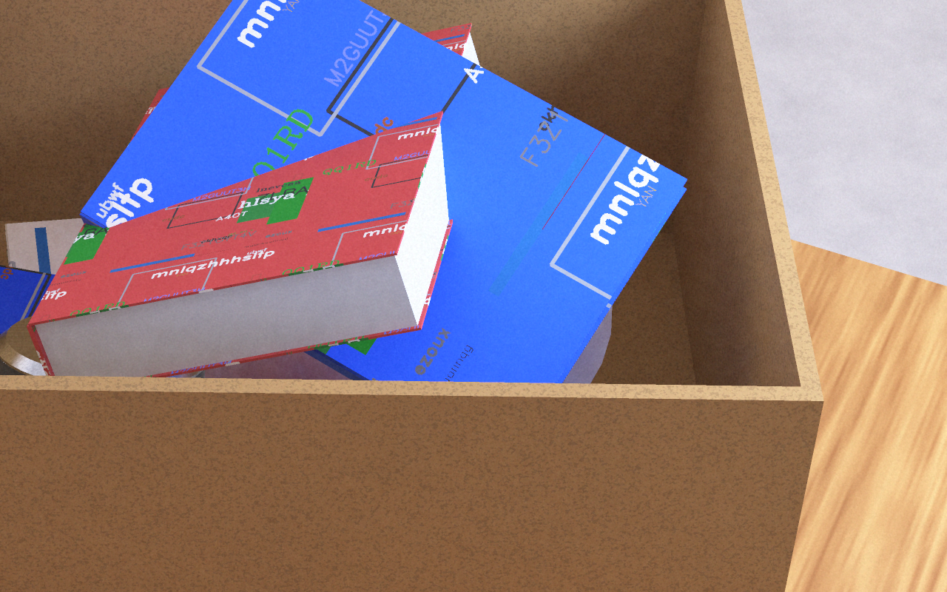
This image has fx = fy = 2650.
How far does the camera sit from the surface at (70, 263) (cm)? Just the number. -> 104.9
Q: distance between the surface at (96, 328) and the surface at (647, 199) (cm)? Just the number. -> 22.6
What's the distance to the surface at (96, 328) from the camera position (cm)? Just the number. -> 100.8
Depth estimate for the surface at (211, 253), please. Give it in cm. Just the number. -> 102.0
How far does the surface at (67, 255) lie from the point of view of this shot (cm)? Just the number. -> 105.7
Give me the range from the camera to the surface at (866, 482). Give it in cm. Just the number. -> 117.9
